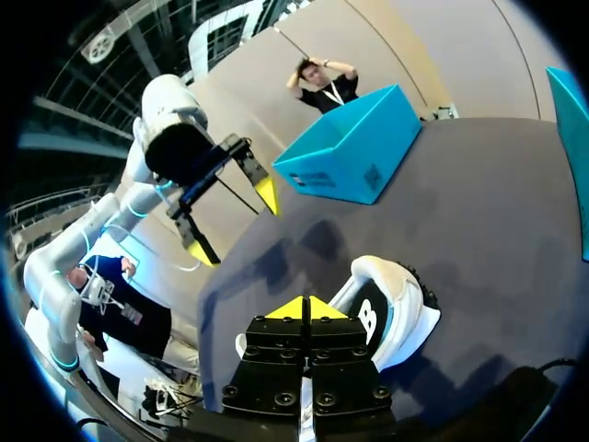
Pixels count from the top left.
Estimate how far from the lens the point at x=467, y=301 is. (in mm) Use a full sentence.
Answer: From where the picture was taken, the point at x=467, y=301 is about 151 mm away.
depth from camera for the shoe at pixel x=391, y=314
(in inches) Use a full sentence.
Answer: Along the camera's viewing axis, the shoe at pixel x=391, y=314 is 5.3 in out.
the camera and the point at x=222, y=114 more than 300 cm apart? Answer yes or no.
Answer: No
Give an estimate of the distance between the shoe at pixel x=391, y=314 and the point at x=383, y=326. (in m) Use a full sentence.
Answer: The distance from the shoe at pixel x=391, y=314 to the point at x=383, y=326 is 0.014 m.
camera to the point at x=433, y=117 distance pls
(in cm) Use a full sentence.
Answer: The point at x=433, y=117 sits 168.2 cm from the camera.
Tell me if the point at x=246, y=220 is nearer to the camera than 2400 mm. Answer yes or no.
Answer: Yes
